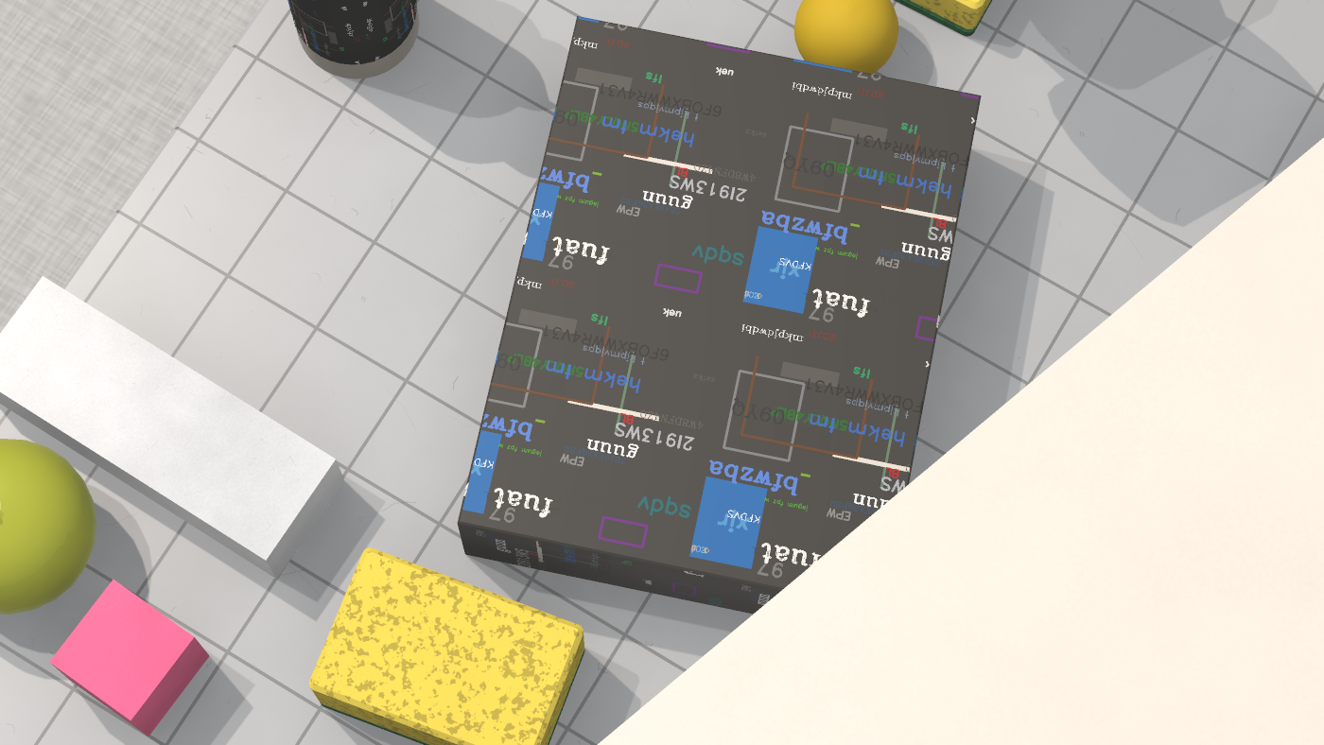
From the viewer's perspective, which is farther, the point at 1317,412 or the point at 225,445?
the point at 225,445

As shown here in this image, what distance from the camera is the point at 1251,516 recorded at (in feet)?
1.396

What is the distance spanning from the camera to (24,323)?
103.8cm

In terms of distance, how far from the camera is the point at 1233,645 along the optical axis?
0.419 metres

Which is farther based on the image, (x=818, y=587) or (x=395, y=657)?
(x=395, y=657)

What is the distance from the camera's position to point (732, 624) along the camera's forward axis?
1041 millimetres

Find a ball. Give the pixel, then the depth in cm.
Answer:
(846, 33), 107.1 cm

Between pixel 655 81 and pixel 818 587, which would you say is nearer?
pixel 818 587

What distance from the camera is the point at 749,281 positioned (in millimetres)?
1025

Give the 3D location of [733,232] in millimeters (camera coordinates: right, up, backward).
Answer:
(28, 54, -1031)

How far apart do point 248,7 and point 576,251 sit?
882 mm

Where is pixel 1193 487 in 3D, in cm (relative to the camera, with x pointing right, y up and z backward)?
(8.5, -1.8, -42.7)

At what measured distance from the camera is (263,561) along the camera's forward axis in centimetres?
101.8

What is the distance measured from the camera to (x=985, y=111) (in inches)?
43.52

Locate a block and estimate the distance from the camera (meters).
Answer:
(163, 427), 1.026 meters

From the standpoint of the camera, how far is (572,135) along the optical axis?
104.1cm

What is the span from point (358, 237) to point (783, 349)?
0.620 feet

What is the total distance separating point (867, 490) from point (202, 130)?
12.53 inches

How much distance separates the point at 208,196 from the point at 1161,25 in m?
0.404
